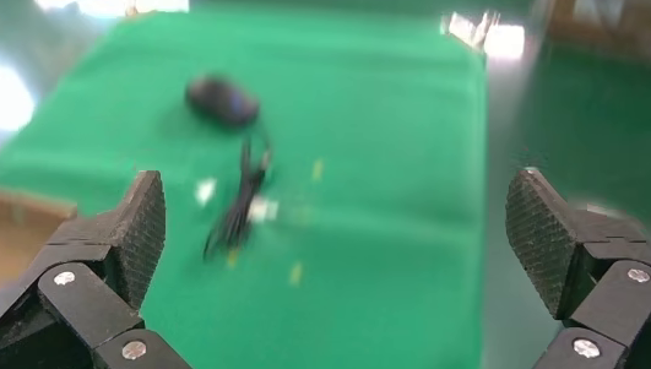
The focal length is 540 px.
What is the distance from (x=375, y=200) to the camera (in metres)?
0.59

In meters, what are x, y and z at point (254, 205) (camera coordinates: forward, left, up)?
(0.585, 0.079, -0.022)

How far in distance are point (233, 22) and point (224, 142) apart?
280 millimetres

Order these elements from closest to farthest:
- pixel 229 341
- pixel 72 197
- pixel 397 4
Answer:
1. pixel 229 341
2. pixel 72 197
3. pixel 397 4

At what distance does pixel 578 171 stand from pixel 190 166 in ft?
4.56

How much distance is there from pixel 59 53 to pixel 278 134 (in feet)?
6.13

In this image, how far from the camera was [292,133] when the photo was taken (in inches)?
26.05

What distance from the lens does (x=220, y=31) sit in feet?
2.70

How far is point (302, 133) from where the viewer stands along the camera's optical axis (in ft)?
2.17

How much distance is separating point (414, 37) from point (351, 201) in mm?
341

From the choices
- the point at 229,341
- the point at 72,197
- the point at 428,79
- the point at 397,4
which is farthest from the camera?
the point at 397,4

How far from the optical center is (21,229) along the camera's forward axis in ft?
1.80

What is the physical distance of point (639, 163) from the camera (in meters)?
1.67

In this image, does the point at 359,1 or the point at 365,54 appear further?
the point at 359,1

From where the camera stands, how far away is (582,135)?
1752mm

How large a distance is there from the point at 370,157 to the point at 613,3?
161.5 cm

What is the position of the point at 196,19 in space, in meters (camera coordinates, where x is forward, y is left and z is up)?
(0.845, 0.209, 0.269)

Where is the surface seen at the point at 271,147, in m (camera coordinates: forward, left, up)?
(0.646, 0.066, 0.045)

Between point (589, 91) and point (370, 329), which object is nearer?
point (370, 329)

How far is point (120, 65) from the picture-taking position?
763 mm

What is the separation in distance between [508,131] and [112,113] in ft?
4.60

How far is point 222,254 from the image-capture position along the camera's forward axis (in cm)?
54.3
